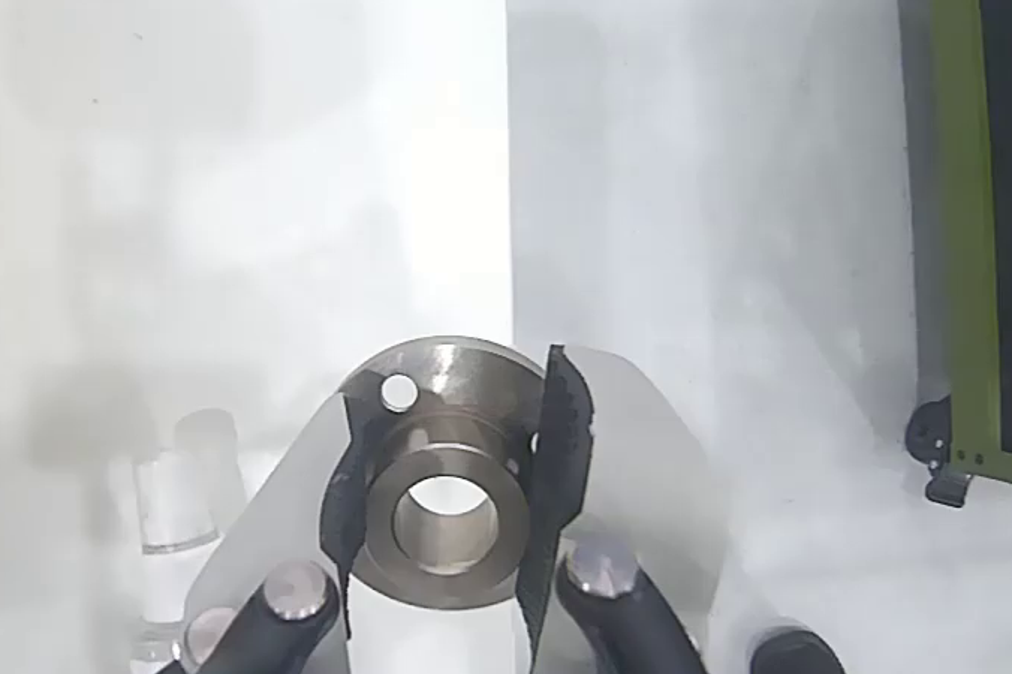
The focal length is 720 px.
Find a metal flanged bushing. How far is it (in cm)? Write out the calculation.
Location: (460, 405)
Edges: (443, 339), (443, 608)
Span in pixels = 608 - 339 = 269 px
True span ≈ 4.9 cm
Depth = focal length × true span / span in pixels = 720 × 4.9 / 269 = 13.1 cm
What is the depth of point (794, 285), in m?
0.799
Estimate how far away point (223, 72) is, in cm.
21.0
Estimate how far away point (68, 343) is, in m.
0.221
